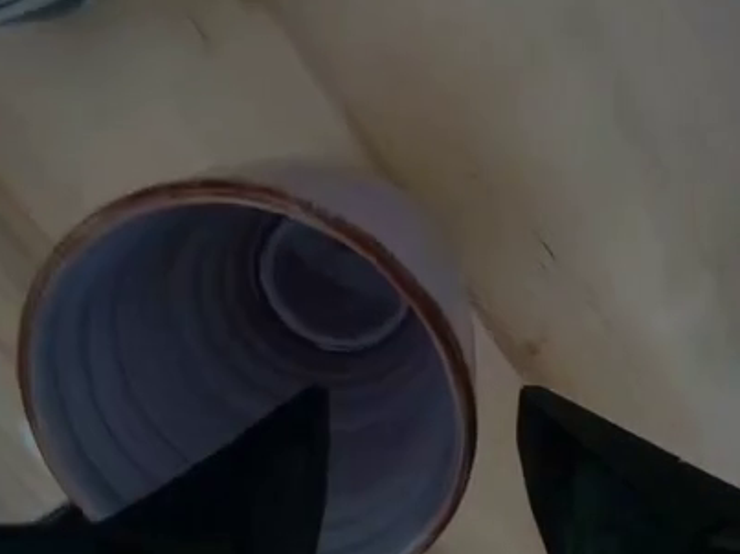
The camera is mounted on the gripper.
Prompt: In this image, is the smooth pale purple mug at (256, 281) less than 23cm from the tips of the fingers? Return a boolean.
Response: true

